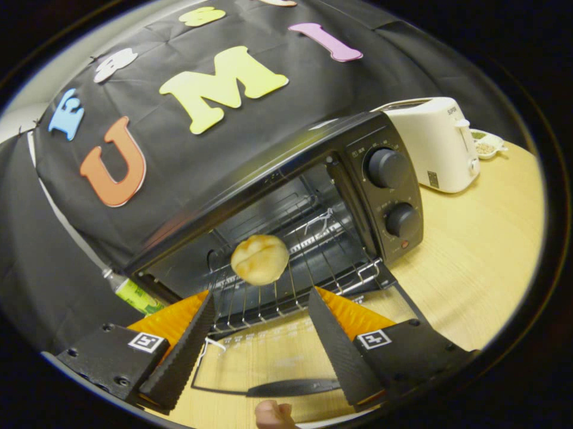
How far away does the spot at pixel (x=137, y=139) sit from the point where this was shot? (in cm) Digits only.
45.5
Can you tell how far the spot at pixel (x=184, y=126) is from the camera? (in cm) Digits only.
47.0
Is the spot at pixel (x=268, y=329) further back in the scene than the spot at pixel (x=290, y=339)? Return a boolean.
true
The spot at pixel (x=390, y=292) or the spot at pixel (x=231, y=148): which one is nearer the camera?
spot at pixel (x=390, y=292)
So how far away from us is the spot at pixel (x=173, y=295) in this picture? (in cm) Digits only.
18.5
